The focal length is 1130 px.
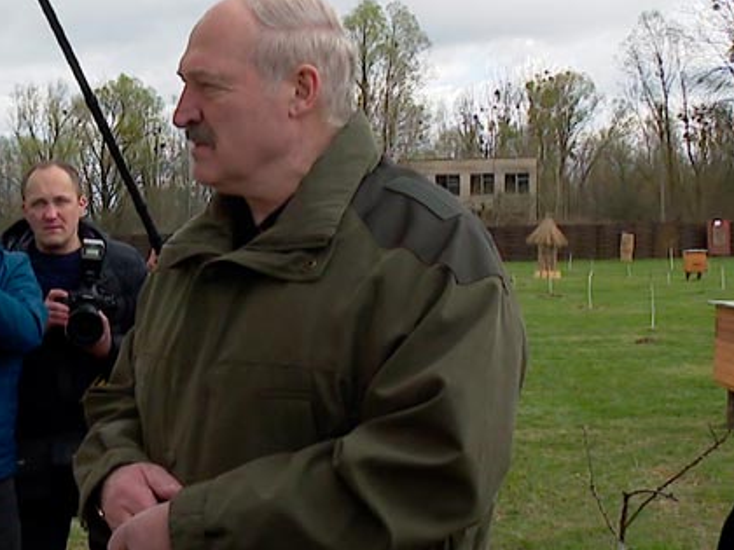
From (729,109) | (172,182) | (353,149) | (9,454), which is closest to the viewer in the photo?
(353,149)

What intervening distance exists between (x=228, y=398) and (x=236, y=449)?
0.32ft

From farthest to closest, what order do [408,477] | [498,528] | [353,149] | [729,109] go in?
1. [729,109]
2. [498,528]
3. [353,149]
4. [408,477]

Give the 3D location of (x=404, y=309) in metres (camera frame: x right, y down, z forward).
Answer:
(0.06, 0.06, 2.06)

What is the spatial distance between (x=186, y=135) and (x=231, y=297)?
1.26ft

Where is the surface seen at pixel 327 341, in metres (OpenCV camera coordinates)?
(-0.07, 0.12, 2.06)

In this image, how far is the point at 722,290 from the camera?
27.0 m

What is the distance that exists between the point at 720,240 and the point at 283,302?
1738 inches

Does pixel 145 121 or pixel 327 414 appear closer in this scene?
pixel 327 414

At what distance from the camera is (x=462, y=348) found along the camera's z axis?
199 cm

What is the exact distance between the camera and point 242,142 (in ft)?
7.33

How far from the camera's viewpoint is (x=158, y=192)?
43326mm

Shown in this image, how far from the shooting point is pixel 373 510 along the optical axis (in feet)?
6.17

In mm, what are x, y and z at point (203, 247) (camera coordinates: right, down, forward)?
(-335, -58, 2289)

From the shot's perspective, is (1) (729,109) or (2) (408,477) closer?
(2) (408,477)

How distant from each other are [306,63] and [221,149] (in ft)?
0.77

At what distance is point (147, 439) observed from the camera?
235 cm

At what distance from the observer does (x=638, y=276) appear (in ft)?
117

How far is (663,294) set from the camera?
2766 centimetres

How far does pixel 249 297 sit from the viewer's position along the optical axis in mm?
2135

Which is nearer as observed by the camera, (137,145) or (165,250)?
(165,250)

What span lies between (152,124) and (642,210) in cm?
2486

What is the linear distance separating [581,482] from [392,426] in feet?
23.2
